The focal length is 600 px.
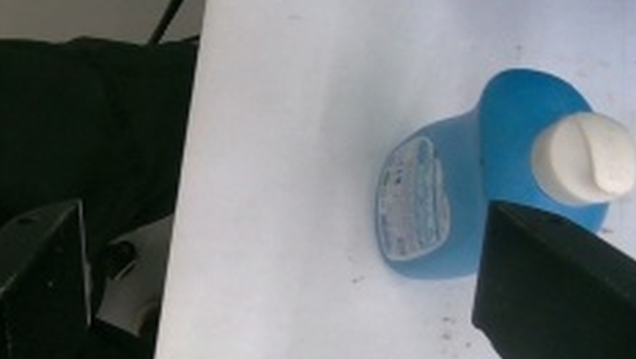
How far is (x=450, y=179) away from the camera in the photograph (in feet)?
0.93

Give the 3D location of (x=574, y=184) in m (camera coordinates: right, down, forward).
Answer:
(0.088, 0.002, 0.223)

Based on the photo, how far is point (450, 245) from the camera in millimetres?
300

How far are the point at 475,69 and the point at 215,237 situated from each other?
21.5 centimetres

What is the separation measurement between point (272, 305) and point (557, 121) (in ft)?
0.69

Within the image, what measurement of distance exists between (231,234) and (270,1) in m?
0.16

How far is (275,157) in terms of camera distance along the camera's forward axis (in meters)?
0.40

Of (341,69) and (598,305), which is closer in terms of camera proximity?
(598,305)

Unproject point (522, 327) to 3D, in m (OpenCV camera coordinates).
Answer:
(0.031, 0.023, 0.097)

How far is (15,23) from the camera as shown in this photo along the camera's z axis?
104.3cm

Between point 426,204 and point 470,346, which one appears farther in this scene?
point 470,346

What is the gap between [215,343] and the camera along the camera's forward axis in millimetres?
367

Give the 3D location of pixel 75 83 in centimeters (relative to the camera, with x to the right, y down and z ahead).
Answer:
(-20.5, -8.1, 48.2)

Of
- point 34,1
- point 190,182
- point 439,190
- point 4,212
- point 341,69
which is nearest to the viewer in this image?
point 439,190

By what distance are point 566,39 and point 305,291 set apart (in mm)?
258

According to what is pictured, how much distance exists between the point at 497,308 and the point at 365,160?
305 millimetres

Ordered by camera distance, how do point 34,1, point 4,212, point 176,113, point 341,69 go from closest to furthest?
point 341,69
point 4,212
point 176,113
point 34,1

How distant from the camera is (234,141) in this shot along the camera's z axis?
39.4cm

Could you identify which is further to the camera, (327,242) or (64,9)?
(64,9)

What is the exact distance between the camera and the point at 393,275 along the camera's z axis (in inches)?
15.68

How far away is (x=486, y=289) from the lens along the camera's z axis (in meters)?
0.11

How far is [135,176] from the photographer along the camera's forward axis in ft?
1.63

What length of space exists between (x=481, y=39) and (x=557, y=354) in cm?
38.2
